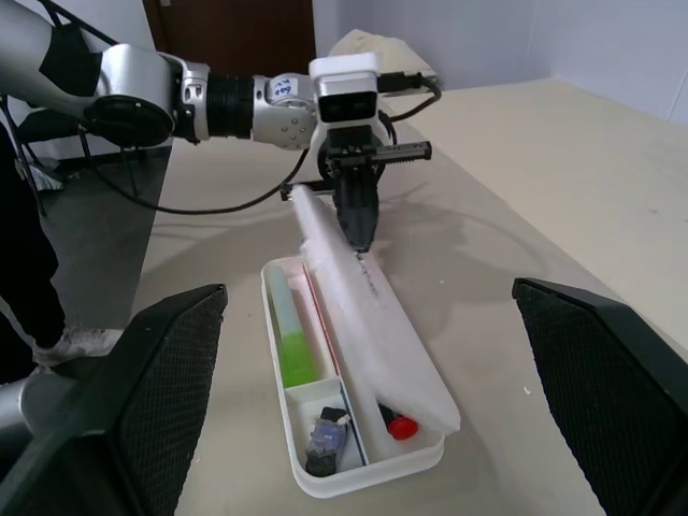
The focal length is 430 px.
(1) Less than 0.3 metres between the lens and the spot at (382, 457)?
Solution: Yep.
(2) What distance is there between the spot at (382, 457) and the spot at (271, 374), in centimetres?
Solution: 9.3
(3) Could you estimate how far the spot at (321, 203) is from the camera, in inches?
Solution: 13.1
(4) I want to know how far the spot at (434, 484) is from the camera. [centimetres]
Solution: 21.8
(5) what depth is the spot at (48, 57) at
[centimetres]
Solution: 30.3
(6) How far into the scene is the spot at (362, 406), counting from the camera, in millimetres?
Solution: 258
